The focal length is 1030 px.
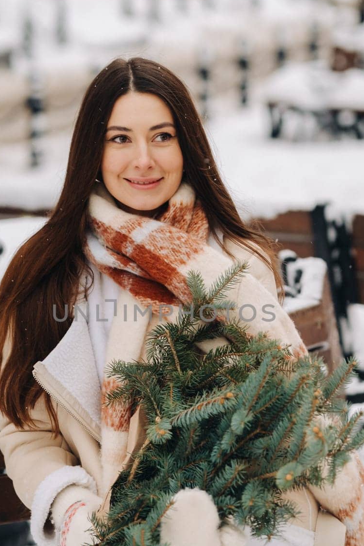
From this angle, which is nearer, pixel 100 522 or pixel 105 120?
pixel 100 522

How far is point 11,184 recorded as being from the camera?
5.50 metres

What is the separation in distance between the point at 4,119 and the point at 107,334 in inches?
404

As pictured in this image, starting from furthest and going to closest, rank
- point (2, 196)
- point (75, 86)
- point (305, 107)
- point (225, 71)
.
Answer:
point (225, 71), point (75, 86), point (305, 107), point (2, 196)

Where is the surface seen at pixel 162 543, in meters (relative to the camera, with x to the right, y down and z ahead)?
(-0.04, 0.50, 1.90)

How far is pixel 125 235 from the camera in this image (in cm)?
237

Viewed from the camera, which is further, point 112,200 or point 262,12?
point 262,12

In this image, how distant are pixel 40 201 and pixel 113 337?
3.09 m

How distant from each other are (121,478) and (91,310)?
49cm

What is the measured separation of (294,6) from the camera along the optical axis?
30.4 meters

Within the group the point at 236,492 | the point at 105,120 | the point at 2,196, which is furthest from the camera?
the point at 2,196

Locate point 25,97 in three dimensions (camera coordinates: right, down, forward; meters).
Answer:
(-1.88, -2.10, 12.39)

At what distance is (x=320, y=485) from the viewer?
6.69 feet

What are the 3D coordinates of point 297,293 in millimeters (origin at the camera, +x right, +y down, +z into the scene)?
(412, 75, 3688)

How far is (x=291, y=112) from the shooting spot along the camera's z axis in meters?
13.2

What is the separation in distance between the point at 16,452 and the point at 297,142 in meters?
10.7

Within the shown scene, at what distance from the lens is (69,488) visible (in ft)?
7.32

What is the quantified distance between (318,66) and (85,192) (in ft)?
41.6

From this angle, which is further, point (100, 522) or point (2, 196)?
point (2, 196)

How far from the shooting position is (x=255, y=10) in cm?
2820

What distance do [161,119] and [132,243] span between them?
1.06 ft

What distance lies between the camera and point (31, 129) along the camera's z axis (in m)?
11.2

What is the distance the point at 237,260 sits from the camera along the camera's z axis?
2.49 m
